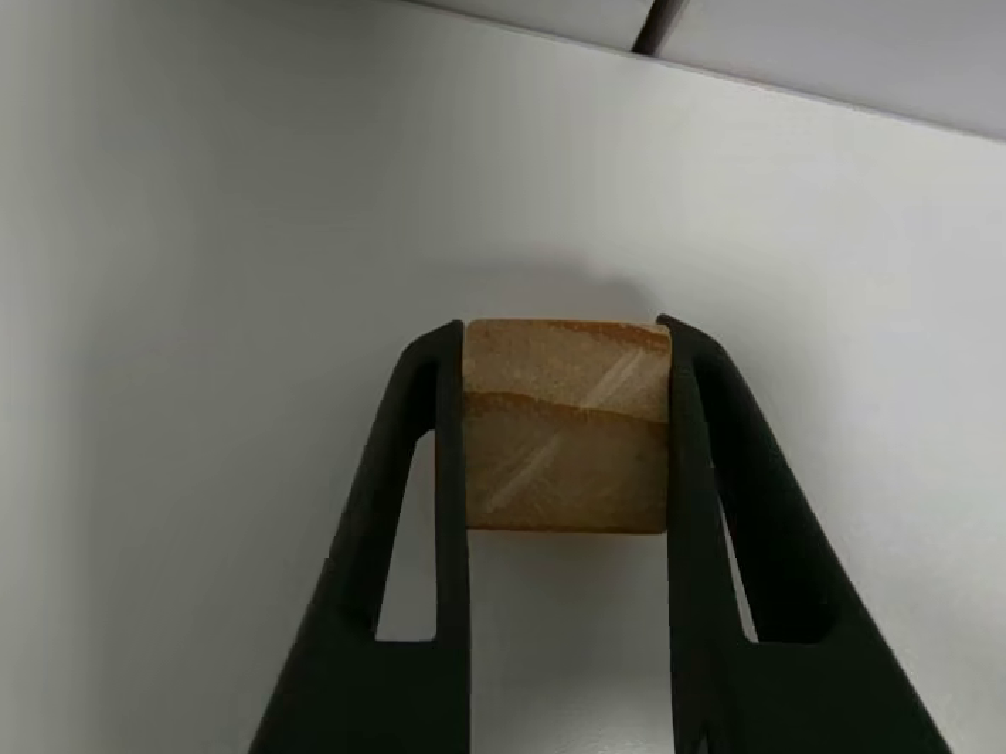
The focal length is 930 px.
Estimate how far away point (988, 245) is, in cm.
16.1
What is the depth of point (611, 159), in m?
0.159
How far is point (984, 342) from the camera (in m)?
0.158
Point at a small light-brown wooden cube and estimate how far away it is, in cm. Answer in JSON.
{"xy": [566, 430], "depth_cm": 12.4}
